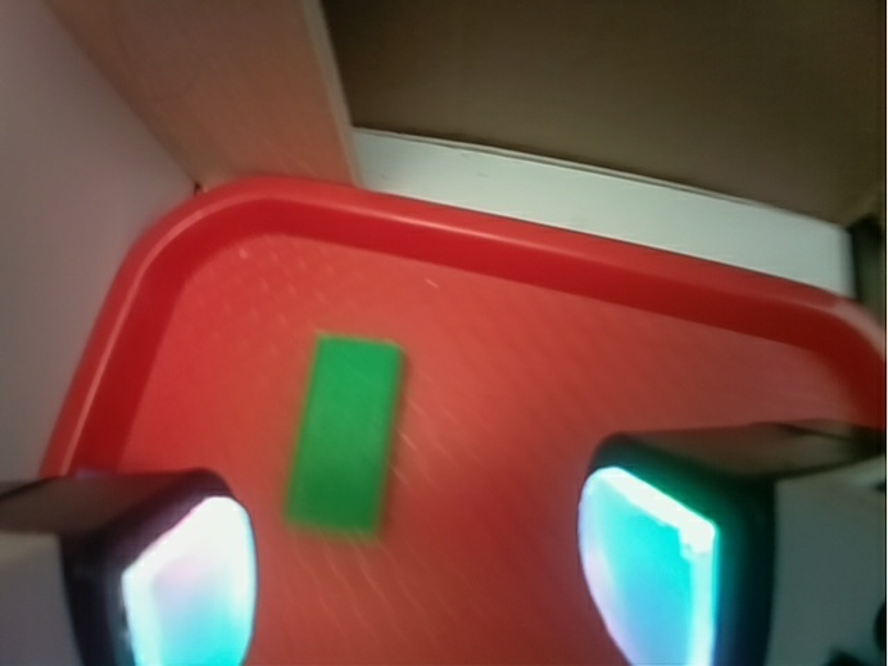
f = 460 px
**need width of the green block at x=340, y=464
(in centimeters) Reply in plain English.**
The real width of the green block at x=340, y=464 is roughly 2.8 centimetres.

**The green block at x=340, y=464 — real length? (in centimeters) Reply in plain English.**
Tip to tip, the green block at x=340, y=464 measures about 6.0 centimetres.

**The green block at x=340, y=464 is how far from the camera? (in centimeters) Reply in plain English.**
In this image, the depth of the green block at x=340, y=464 is roughly 14.2 centimetres.

